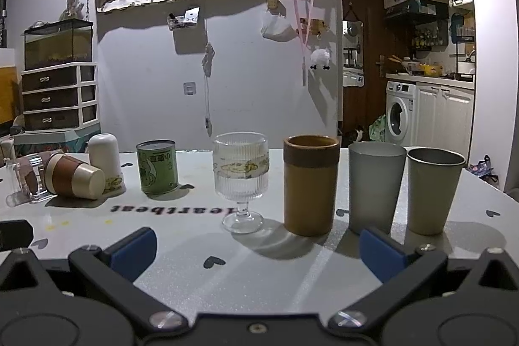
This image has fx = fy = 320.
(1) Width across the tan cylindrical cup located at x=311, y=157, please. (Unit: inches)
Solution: 2.5 inches
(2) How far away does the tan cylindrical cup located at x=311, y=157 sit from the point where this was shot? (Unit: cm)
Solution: 35.1 centimeters
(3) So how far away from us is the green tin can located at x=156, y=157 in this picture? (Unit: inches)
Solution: 19.7 inches
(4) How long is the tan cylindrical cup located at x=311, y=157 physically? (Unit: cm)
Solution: 12.9 centimeters
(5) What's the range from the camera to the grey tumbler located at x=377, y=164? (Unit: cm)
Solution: 33.8 centimeters
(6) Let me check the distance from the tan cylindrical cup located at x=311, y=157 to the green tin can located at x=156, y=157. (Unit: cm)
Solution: 27.5 centimeters
